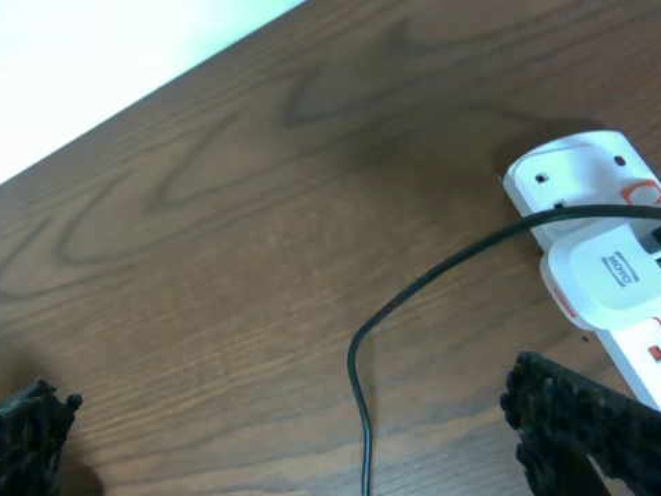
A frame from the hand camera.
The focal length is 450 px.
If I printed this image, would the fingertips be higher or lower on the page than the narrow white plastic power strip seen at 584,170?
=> lower
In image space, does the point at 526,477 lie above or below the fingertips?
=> below
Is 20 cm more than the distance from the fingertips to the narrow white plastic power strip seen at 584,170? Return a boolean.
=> false
